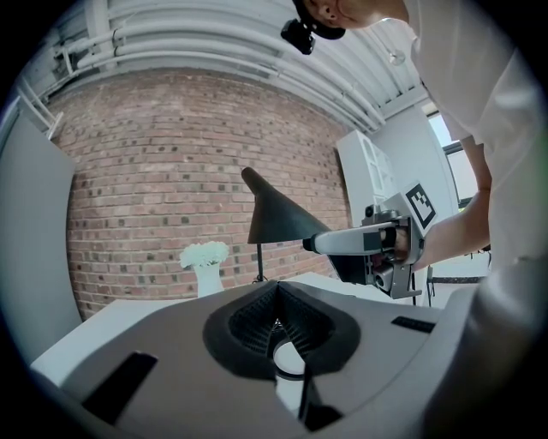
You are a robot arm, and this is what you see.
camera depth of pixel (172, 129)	23.2 in
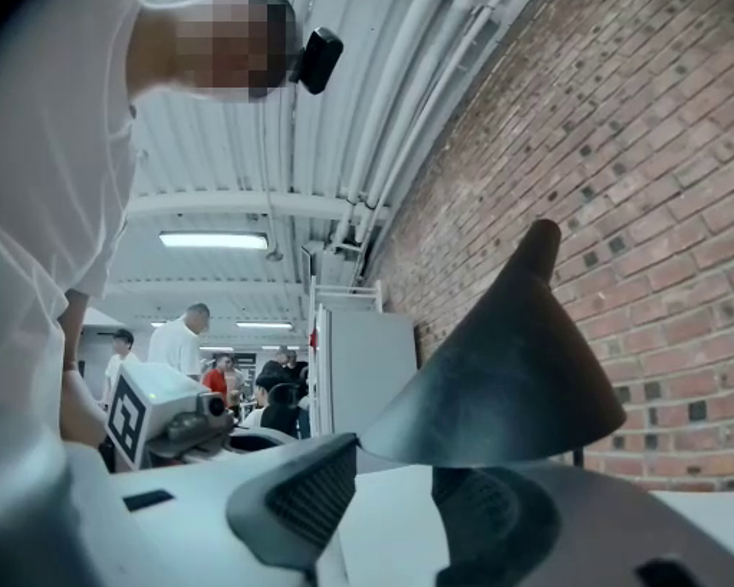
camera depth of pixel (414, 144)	54.2 in
